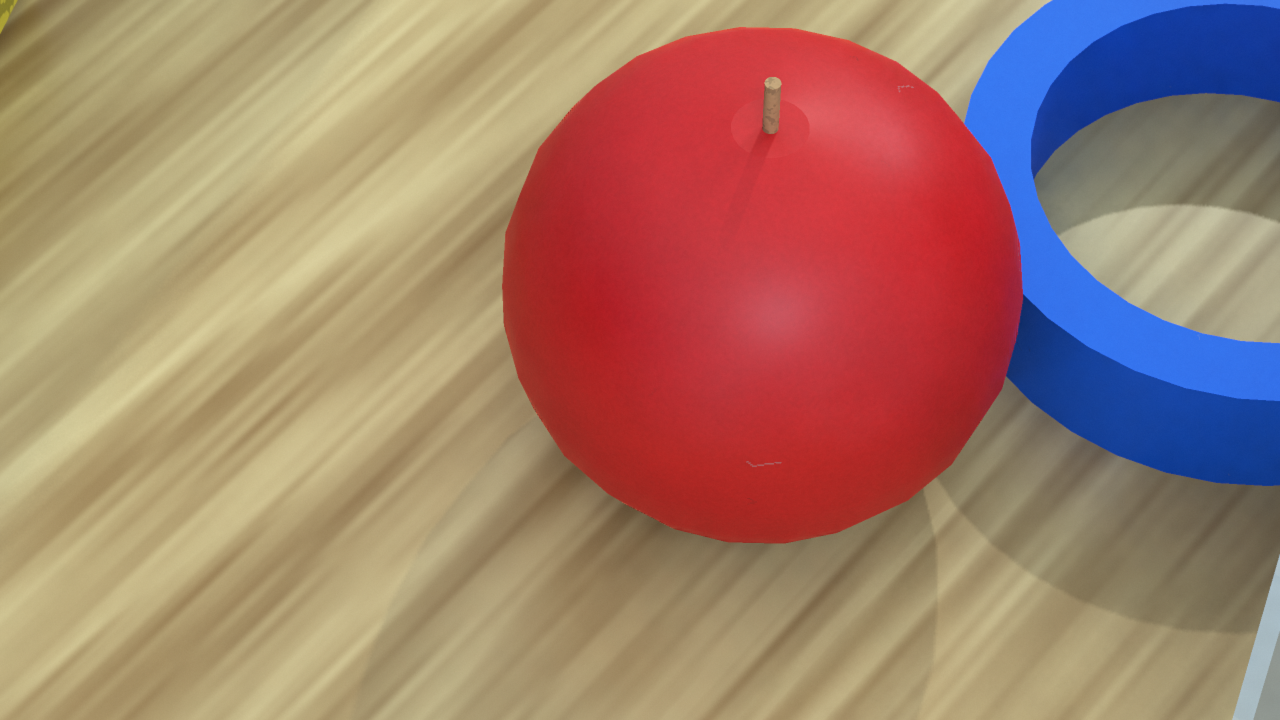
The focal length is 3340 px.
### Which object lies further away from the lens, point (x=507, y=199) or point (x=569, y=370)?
Point (x=507, y=199).

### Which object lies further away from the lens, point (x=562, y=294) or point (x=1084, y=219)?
Point (x=1084, y=219).

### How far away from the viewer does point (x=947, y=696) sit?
About 53.7 centimetres.

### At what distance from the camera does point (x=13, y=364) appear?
About 57.5 centimetres.

